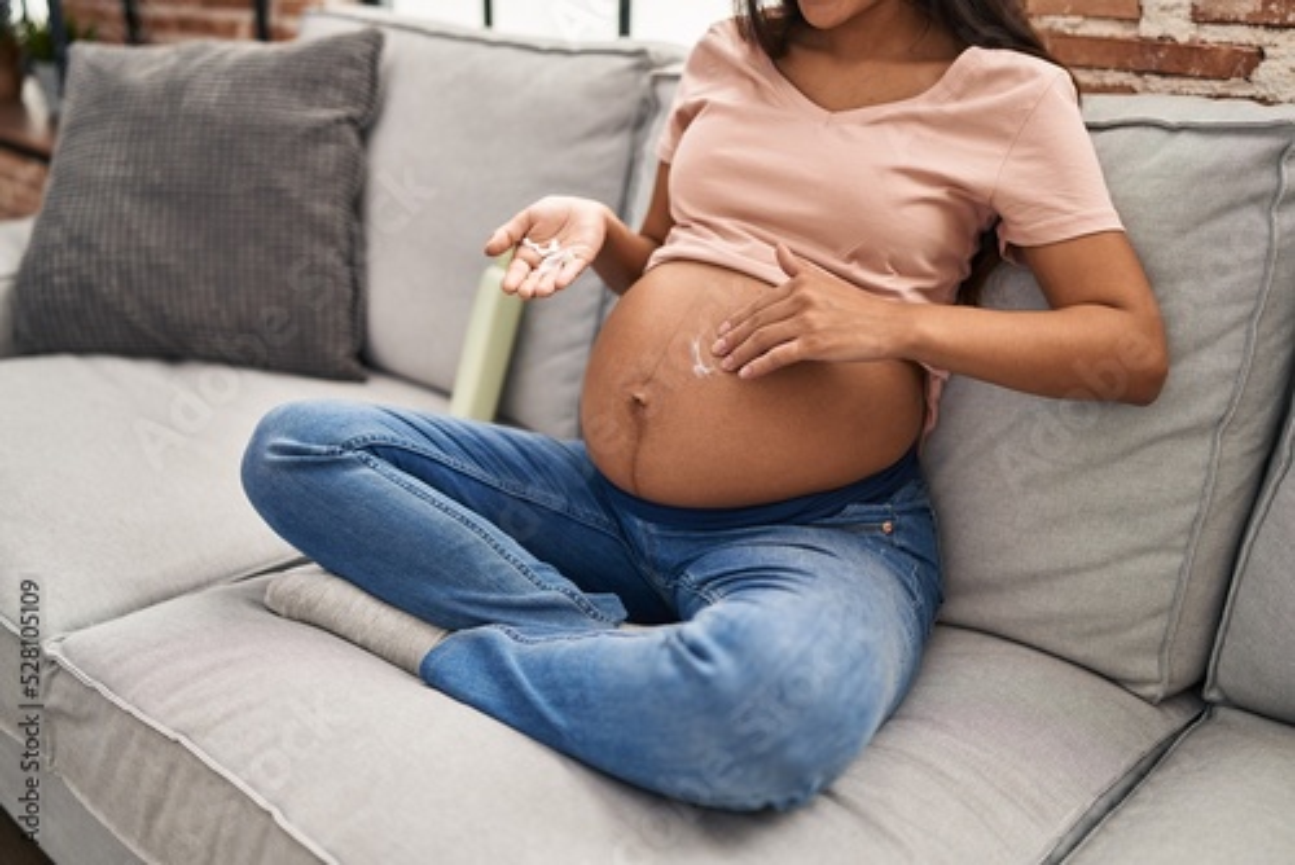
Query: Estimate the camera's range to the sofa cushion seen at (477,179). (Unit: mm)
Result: 2231 mm
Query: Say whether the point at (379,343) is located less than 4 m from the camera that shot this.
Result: yes
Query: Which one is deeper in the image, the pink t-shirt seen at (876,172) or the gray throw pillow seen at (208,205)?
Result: the gray throw pillow
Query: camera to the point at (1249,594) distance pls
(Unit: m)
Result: 1.671 m
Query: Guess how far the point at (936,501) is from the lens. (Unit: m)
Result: 1.815 m
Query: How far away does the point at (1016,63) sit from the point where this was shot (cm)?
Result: 169.7 cm
